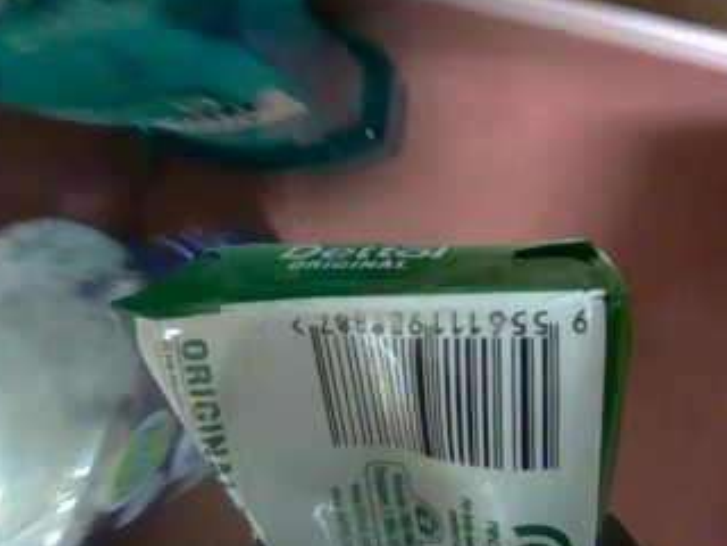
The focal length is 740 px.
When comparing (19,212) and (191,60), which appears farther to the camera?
(19,212)

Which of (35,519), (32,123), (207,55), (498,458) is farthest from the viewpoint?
(32,123)

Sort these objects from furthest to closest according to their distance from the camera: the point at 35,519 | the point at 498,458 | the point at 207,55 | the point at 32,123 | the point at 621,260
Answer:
the point at 621,260 > the point at 32,123 > the point at 35,519 > the point at 207,55 > the point at 498,458

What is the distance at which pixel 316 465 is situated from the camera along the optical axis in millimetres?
71

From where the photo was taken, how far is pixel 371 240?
231mm

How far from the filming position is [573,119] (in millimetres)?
215

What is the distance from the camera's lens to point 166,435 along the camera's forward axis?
0.169 meters

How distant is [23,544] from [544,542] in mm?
113

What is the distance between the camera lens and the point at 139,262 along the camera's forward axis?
15.7cm

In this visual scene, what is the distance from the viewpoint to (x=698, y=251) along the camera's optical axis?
0.208 meters

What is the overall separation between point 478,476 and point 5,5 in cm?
8.2

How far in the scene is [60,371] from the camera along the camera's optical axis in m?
0.139

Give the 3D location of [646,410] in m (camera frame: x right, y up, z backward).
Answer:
(0.084, -0.041, -0.213)

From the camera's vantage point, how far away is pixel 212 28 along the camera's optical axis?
0.110m

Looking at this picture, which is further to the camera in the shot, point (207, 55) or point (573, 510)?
point (207, 55)

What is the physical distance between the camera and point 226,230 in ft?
0.795

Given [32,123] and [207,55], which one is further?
[32,123]

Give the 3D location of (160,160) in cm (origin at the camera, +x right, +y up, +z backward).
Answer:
(-6.6, 3.7, -24.6)

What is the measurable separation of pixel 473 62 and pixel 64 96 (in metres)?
0.128

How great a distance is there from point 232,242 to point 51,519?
0.384 ft

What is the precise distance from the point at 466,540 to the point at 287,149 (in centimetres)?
13.8

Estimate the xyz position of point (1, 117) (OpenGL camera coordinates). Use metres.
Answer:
(-0.083, 0.036, -0.176)
